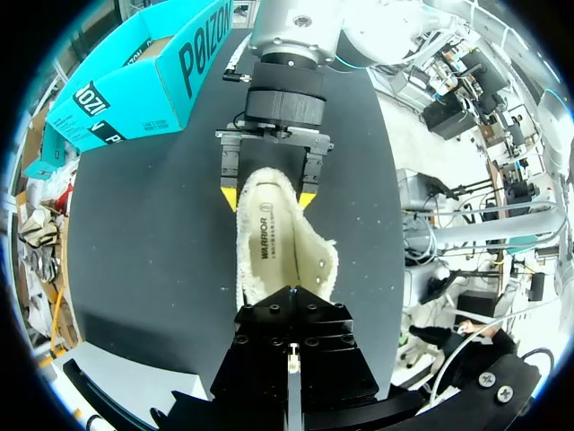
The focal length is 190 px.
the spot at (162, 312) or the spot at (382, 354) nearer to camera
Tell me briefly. The spot at (162, 312) is nearer the lens.
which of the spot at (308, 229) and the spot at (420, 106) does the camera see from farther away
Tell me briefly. The spot at (420, 106) is further.
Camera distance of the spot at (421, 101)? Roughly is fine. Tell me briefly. 131 centimetres, roughly.
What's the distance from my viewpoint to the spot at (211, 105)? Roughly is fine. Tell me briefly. Around 26 centimetres.
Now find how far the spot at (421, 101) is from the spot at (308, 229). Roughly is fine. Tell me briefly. Looks like 210 centimetres.
